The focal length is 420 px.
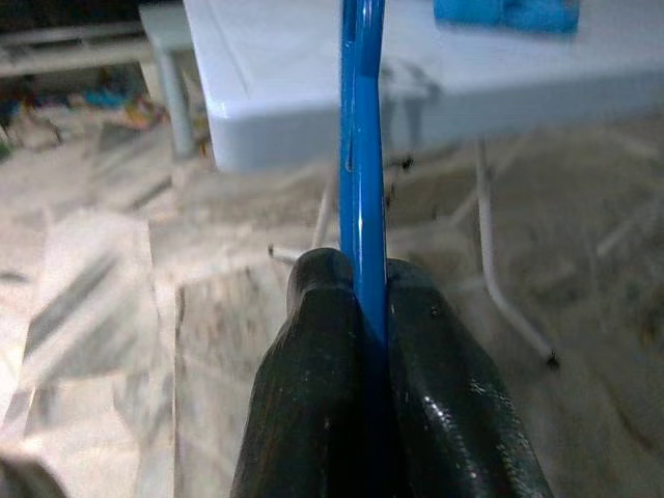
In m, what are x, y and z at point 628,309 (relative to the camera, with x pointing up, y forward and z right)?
(-0.156, 1.066, 0.760)

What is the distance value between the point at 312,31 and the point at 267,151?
226 mm

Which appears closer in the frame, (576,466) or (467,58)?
(467,58)

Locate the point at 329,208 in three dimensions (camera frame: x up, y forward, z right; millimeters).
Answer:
(80, 816, -8)

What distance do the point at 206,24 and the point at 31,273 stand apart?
1.07 m

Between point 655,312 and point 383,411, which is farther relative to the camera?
point 655,312

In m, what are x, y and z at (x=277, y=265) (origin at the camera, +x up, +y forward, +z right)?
(-0.047, 1.213, -0.162)

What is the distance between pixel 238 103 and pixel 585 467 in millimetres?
921

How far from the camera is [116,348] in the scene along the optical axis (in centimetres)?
100.9

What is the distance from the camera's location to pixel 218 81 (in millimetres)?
334

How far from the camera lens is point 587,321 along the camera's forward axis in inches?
40.83

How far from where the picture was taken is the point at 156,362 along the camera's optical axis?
0.98 m

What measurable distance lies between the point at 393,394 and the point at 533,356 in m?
1.03

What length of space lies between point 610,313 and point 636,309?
0.07m

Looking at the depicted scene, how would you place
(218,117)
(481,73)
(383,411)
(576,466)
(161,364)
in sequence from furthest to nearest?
1. (161,364)
2. (576,466)
3. (481,73)
4. (218,117)
5. (383,411)

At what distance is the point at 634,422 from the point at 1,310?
1.53m

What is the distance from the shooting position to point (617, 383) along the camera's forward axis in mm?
913

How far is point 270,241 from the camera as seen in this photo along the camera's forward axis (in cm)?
129.1

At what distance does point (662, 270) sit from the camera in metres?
1.18

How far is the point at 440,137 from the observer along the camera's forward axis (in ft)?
1.04

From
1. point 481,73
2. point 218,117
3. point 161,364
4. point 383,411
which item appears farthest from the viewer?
point 161,364

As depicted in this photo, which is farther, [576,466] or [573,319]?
[573,319]

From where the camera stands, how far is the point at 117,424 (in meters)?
0.87
